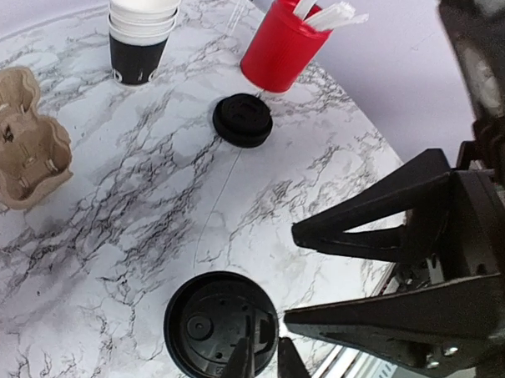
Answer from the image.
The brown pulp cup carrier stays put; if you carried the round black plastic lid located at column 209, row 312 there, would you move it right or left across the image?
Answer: Left.
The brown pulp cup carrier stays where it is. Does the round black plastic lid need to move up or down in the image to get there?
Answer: Up.
